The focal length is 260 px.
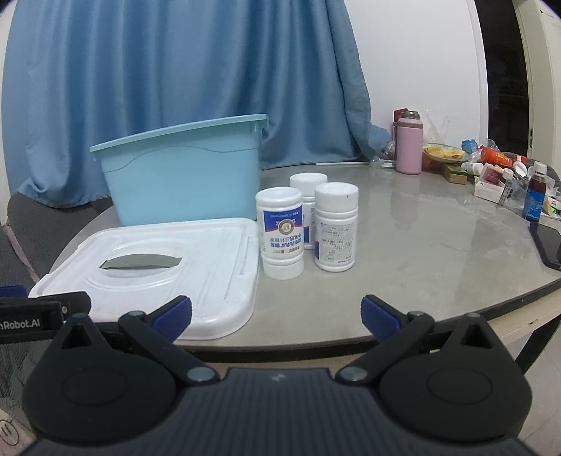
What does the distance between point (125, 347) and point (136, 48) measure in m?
1.024

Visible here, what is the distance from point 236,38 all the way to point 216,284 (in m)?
0.747

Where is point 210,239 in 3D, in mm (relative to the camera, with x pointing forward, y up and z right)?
(353, -4, -91)

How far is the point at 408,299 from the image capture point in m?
0.228

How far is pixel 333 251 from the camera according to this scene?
0.887ft

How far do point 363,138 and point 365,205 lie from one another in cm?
39.9

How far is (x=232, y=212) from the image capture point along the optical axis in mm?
409

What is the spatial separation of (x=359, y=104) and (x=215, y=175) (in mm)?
593

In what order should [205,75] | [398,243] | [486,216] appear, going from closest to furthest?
[398,243], [486,216], [205,75]

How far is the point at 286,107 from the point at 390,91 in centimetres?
41.4

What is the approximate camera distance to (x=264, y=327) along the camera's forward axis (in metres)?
0.217

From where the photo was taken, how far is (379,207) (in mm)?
453

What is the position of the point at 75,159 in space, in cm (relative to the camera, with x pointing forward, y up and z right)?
(72.0, 28.5, -73.9)

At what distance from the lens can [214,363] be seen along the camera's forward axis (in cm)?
19.2

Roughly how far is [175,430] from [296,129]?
2.868 feet

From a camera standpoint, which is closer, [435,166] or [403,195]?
[403,195]

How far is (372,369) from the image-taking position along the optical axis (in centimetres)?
5.8

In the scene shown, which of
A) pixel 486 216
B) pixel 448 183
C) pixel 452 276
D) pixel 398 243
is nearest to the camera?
pixel 452 276

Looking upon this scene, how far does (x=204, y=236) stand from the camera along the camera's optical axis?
0.364 m

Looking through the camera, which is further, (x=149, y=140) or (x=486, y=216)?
(x=486, y=216)

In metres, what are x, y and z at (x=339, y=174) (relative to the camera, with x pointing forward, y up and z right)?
(0.714, 0.177, 0.179)

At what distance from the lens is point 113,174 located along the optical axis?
0.368m

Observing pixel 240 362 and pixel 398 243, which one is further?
pixel 398 243
